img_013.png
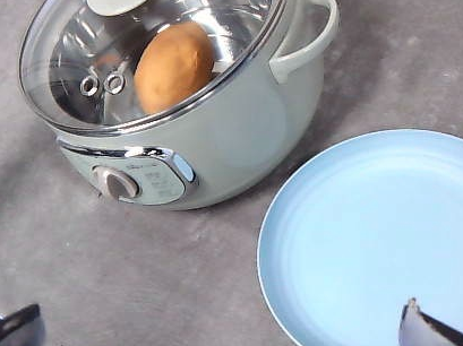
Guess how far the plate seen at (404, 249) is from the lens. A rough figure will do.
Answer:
39 centimeters
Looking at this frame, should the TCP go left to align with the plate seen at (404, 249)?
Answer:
no
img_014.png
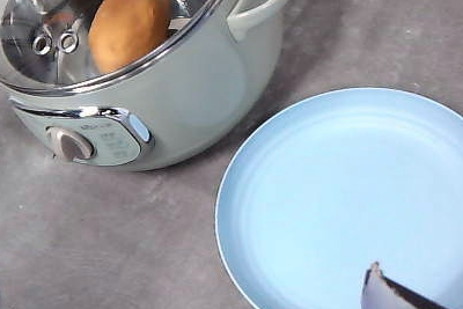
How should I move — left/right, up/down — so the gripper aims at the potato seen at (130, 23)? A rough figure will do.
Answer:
4 centimeters to the left, then 4 centimeters up
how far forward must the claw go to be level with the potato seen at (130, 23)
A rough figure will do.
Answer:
33 centimeters
